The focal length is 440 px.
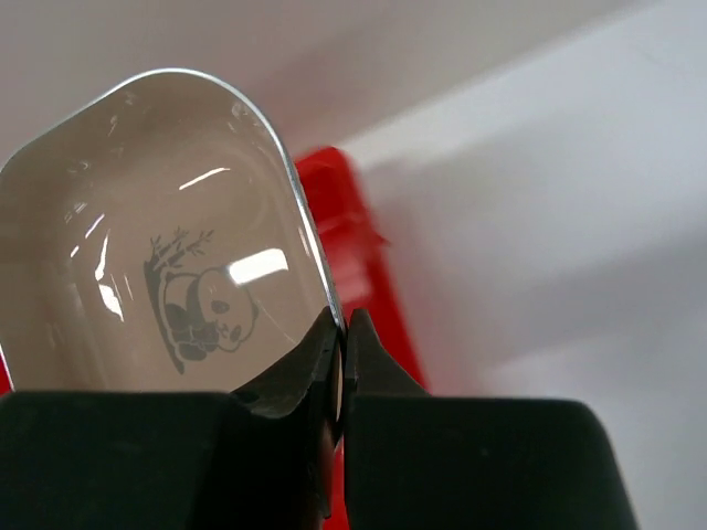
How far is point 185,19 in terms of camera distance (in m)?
0.225

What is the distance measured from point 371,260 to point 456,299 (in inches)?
3.11

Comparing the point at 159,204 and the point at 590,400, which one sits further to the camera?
the point at 590,400

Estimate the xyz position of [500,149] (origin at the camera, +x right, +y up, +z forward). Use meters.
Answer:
(0.100, 0.082, 0.314)

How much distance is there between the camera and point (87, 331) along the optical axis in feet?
0.612

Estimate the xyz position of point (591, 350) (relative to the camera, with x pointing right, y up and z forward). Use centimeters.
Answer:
(14.4, -5.6, 27.1)

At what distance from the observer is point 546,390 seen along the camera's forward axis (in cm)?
27.6

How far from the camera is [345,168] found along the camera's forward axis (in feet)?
0.897

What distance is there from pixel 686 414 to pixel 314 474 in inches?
10.89

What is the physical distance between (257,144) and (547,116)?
22.9cm

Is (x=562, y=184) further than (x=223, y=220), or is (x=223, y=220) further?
(x=562, y=184)

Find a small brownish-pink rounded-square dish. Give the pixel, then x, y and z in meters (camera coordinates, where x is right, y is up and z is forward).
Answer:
(167, 265), at (-0.081, -0.001, 0.179)

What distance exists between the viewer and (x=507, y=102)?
0.318m

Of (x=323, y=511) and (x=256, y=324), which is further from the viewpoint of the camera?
(x=256, y=324)

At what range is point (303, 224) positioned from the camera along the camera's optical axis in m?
0.162

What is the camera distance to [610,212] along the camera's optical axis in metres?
0.281

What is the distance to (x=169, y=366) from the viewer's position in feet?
0.592

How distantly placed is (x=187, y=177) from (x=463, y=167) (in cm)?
20.9
